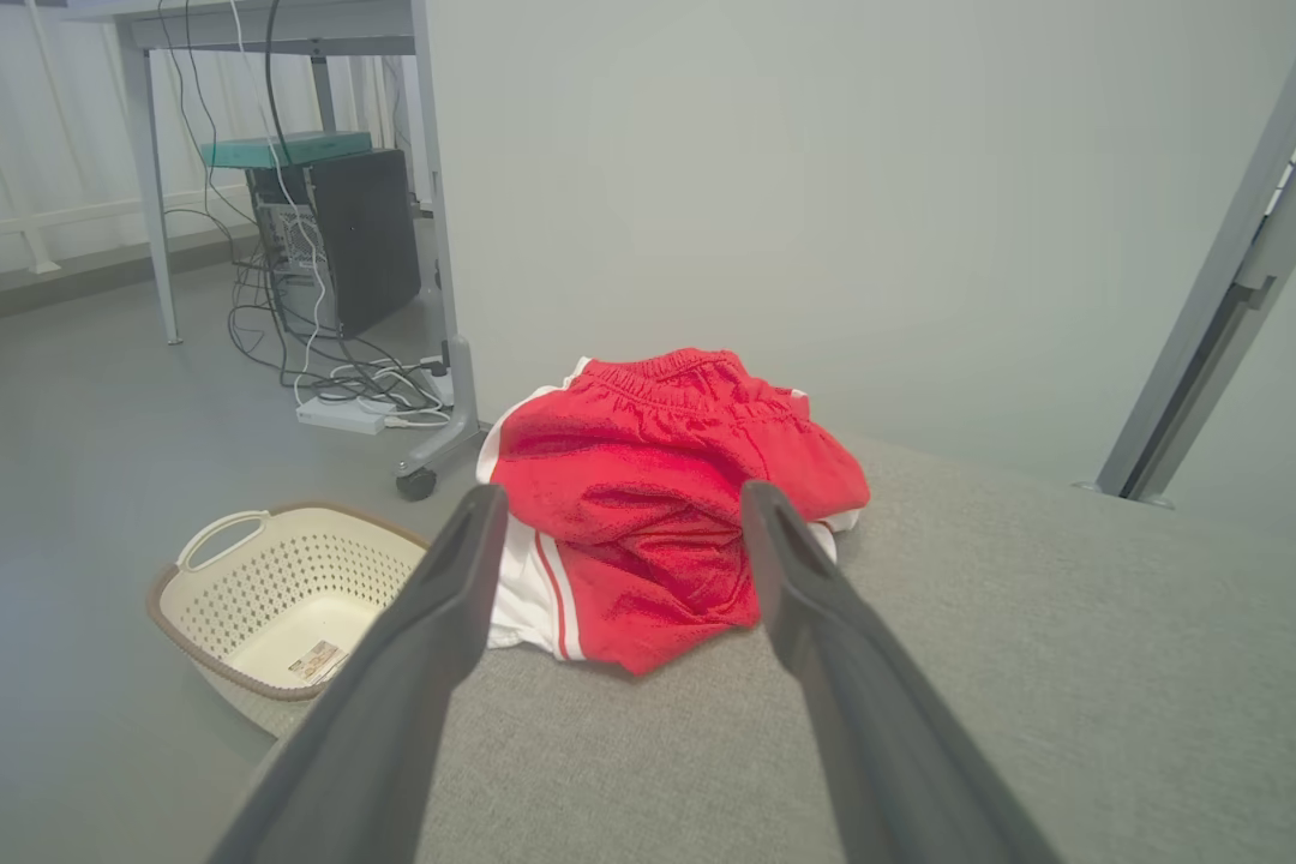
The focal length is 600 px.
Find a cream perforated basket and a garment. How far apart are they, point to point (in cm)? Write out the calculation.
Cream perforated basket: pixel (268, 610), depth ≈ 68.6 cm
Garment: pixel (619, 454), depth ≈ 31.3 cm
Difference in the image plane ≈ 46.2 cm
Depth difference = 68.6 - 31.3 = 37.3 cm
Straight-line distance = √(difference in the image plane² + depth difference²) = √(46.2² + 37.3²) = 59.4 cm
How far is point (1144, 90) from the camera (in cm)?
52.4
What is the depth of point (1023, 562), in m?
0.354
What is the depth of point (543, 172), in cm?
82.9
